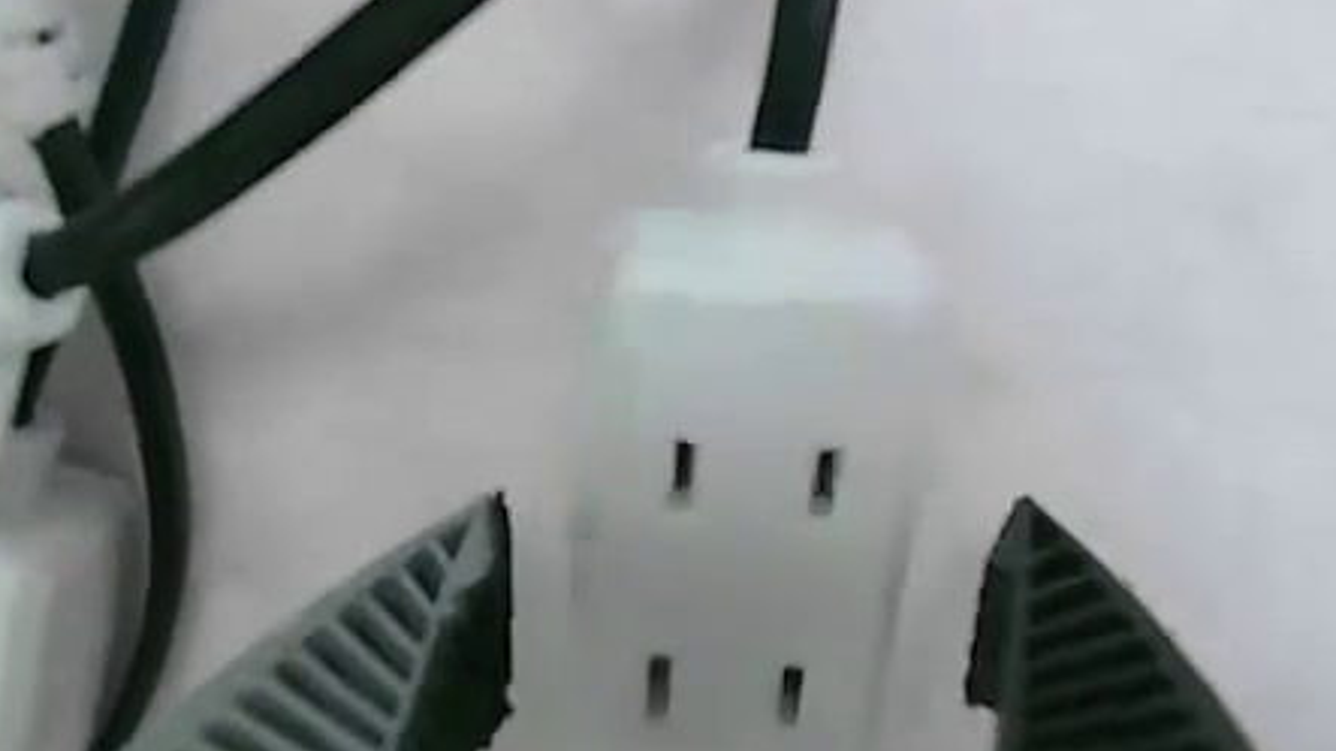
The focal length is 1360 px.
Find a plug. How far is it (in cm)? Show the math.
Location: (743, 517)
Endpoints: (719, 745), (779, 154)
Span in the image = √((779 − 719)² + (745 − 154)²) = 594 px
Physical span ≈ 5.1 cm
Distance = focal length × physical span ÷ span in the image = 1360 × 5.1 ÷ 594 = 11.7 cm
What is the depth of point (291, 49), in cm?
12.2
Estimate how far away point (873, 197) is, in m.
0.125
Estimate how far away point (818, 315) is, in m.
0.098
